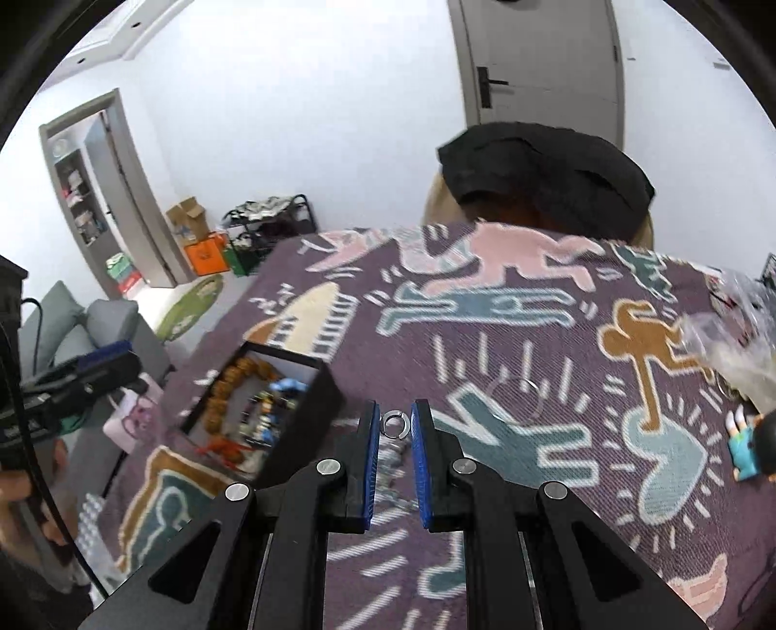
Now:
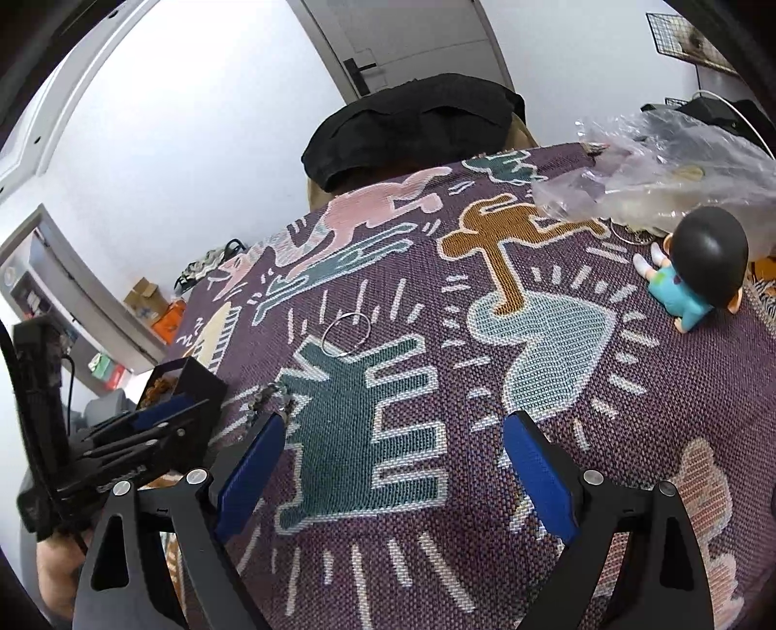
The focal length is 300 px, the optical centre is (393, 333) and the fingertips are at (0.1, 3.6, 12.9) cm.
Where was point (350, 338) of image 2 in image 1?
[520, 406]
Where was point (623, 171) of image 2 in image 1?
[752, 351]
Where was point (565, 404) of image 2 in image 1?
[670, 515]
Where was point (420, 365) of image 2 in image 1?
[586, 458]
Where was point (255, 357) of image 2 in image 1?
[386, 377]
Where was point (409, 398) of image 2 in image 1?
[575, 487]
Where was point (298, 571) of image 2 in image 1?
out of view
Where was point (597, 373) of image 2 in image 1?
[691, 497]
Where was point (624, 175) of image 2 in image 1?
[752, 355]
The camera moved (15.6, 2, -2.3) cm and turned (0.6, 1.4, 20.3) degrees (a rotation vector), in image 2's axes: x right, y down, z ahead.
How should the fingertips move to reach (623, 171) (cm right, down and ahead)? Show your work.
In image 1: (752, 351)
Lens distortion: too large to triangulate
Depth: about 15.2 cm
Right of the camera: about 17.7 cm
Down from the camera: about -12.5 cm
From the fingertips = (right, down, depth) - fingertips = (17.7, -12.5, 15.2) - (0.1, 3.6, 12.9) = (17.6, -16.1, 2.3) cm
Between the fingers? no
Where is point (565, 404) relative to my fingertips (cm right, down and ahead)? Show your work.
In image 1: (670, 515)
Lens distortion: too large to triangulate
Depth: about 15.2 cm
Right of the camera: about 10.2 cm
Down from the camera: about 4.2 cm
From the fingertips = (right, down, depth) - fingertips = (10.2, 4.2, 15.2) - (0.1, 3.6, 12.9) = (10.1, 0.6, 2.3) cm
Between the fingers? no
